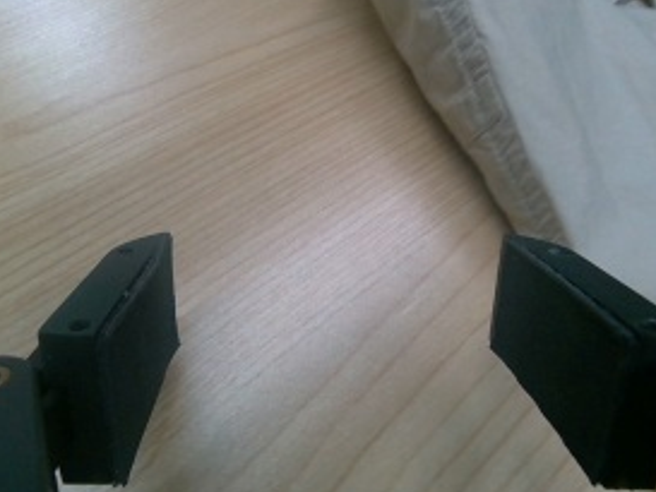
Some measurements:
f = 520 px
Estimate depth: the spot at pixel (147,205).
12.7 centimeters
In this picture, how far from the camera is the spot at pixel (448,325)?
12.3 centimeters
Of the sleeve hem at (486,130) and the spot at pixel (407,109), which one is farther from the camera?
the spot at pixel (407,109)
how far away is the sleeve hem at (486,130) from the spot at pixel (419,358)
5.8 centimeters
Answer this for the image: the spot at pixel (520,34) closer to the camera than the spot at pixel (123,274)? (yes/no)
no
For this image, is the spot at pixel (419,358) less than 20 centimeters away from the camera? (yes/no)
yes
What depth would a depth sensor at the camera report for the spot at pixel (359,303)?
12.2 centimeters
